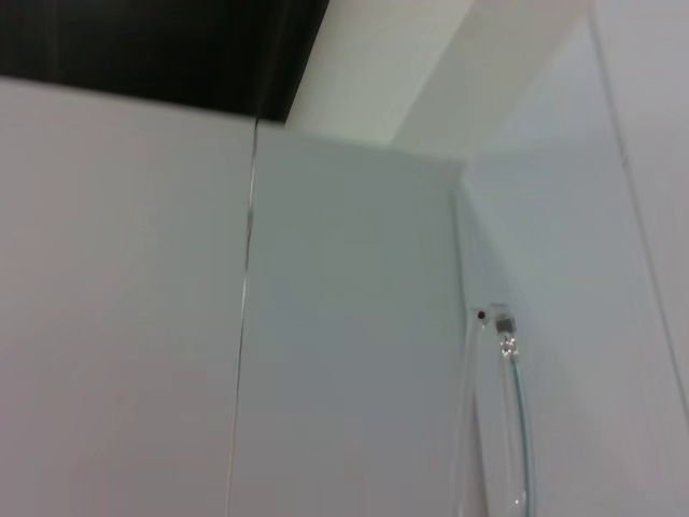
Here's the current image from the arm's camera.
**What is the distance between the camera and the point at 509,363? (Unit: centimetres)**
90.8 centimeters

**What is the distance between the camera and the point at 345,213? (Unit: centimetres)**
107.6 centimeters

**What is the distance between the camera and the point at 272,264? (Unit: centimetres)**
100.0 centimeters

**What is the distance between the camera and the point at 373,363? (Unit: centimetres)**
97.3 centimeters

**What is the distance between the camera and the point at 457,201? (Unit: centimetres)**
114.4 centimeters

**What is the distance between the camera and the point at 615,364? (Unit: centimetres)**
70.6 centimeters

